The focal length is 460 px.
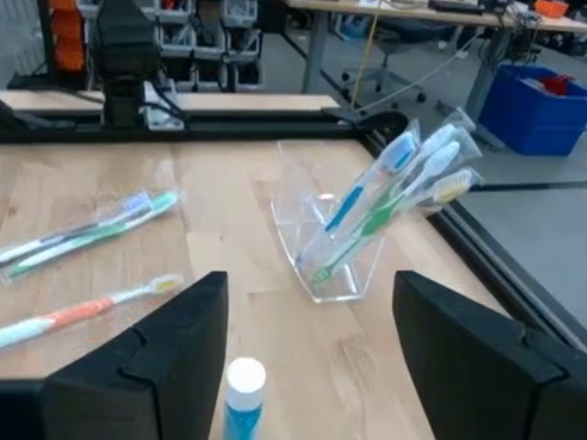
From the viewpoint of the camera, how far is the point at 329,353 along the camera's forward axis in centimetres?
39.1

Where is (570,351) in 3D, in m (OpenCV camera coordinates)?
(0.041, 0.019, 0.069)

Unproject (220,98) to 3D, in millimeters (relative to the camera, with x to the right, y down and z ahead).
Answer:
(-127, -210, 774)

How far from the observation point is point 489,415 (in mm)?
71

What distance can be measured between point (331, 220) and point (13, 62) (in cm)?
305.3

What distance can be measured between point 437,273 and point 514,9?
261.5 centimetres

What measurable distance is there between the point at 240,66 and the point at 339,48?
72.58 inches

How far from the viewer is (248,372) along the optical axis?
259mm

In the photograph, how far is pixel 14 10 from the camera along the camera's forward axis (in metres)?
2.252

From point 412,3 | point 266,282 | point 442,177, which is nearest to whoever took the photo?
point 442,177

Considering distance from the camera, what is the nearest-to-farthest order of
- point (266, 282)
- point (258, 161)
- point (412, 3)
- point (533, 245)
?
point (266, 282), point (258, 161), point (533, 245), point (412, 3)

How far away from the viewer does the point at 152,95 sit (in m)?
0.658

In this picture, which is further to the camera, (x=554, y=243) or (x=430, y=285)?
(x=554, y=243)

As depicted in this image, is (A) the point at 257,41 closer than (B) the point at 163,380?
No

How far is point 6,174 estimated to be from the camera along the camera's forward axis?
52.2 cm

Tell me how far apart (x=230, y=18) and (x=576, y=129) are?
221.2 cm

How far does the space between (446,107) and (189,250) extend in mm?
3152

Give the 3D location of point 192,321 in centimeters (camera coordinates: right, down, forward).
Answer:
(-1.7, 1.7, 7.6)

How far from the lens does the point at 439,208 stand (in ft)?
1.233

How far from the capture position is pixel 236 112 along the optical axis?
70.8cm

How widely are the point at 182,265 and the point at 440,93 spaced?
3.413 m

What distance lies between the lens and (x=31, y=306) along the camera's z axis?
0.376m
